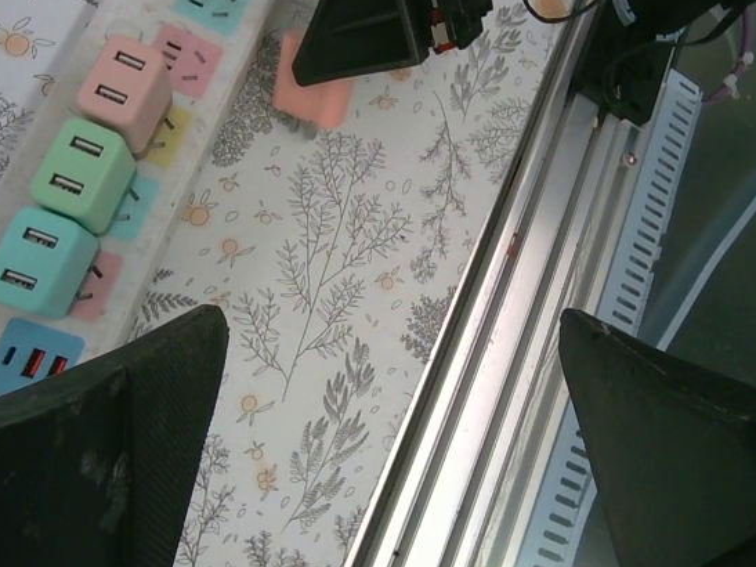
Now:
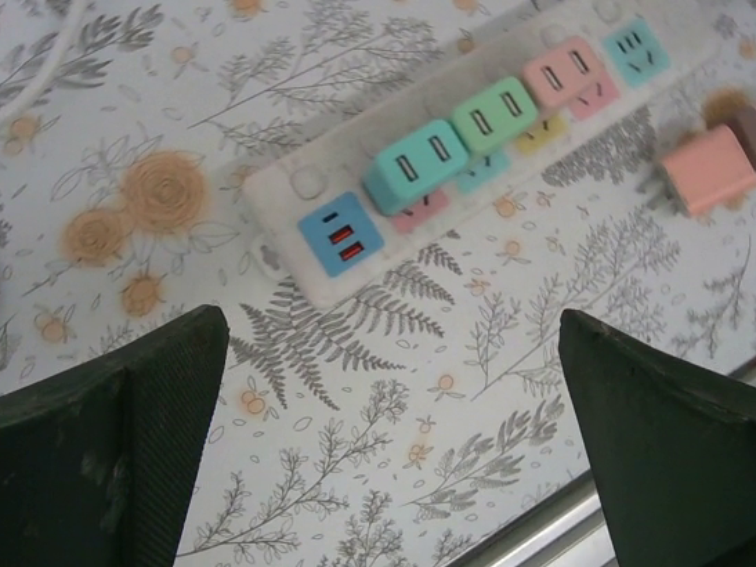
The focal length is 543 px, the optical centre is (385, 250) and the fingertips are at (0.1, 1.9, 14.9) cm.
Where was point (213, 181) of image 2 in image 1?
out of view
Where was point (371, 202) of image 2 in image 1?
[39, 315]
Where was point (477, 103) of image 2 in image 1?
[50, 167]
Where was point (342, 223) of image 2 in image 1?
[26, 352]
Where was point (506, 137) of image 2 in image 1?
[106, 179]
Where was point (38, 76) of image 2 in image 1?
out of view
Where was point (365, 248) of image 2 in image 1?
[68, 357]
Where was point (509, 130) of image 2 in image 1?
[101, 173]
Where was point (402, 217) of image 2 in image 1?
[84, 305]
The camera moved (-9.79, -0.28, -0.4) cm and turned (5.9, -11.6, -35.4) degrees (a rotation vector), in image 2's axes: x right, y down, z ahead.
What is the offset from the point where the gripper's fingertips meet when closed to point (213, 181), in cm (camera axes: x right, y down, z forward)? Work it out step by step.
Same point in image 1: out of view, so can't triangulate
Depth ≈ 29.7 cm
Right of the camera = (x - centre x) × depth / focal length = (213 - 385) × 29.7 / 543 = -9.4 cm
Down from the camera = (y - centre y) × depth / focal length = (181 - 250) × 29.7 / 543 = -3.8 cm
From the fingertips = (right, down, depth) - fingertips = (-9.4, -3.8, 29.7) - (0.1, 1.9, 14.9) = (-9.5, -5.7, 14.8) cm
Is that point where the fingertips would close? no
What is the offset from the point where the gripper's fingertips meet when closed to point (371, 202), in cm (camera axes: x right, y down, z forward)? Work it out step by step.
Same point in image 1: (39, 315)
Lens distortion: small
Without the rotation = (39, 315) rotated by (-5.9, 11.6, 35.4) degrees = (180, 198)
Shift in x = 180 - 371 = -191 px
Pixels from centre = 180 - 385 = -205 px
Depth = (focal length × move right - pixels from centre × move ahead) / shift = (543 × (-9.79) - (-205) × (-0.4)) / (-191) = (-5315.97 - 82) / (-191) = -5397.97 / (-191) = 28.3 cm
Right of the camera = (x - centre x) × depth / focal length = (371 - 385) × 28.3 / 543 = -0.7 cm
Down from the camera = (y - centre y) × depth / focal length = (202 - 250) × 28.3 / 543 = -2.5 cm
From the fingertips = (right, down, depth) - fingertips = (-0.7, -2.5, 28.3) - (0.1, 1.9, 14.9) = (-0.8, -4.4, 13.4) cm
Is that point where the fingertips would close? no
